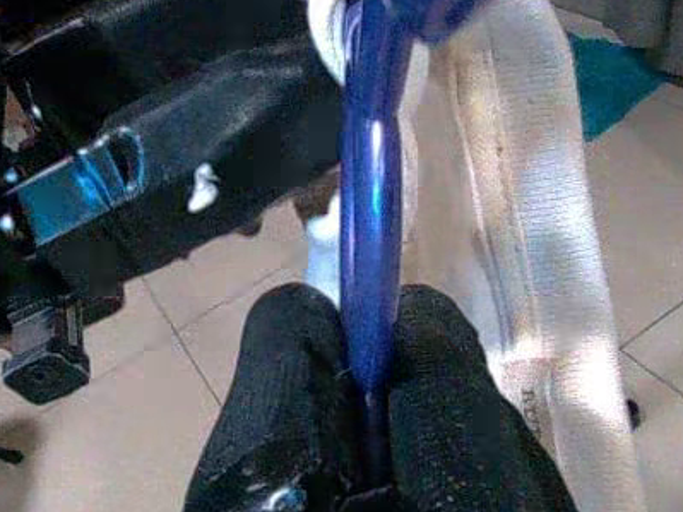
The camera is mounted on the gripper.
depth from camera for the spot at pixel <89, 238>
116 millimetres
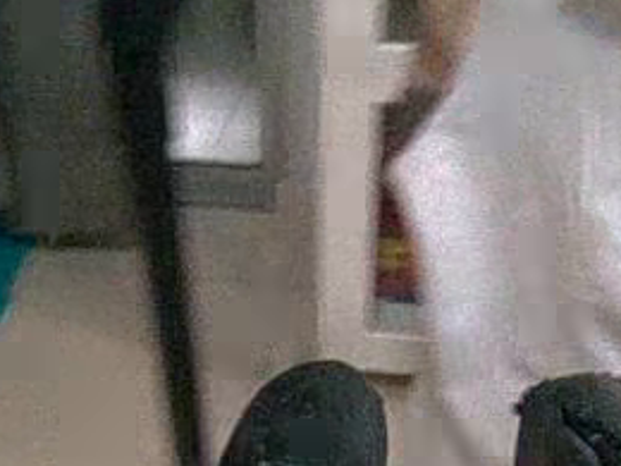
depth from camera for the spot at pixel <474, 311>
545 millimetres
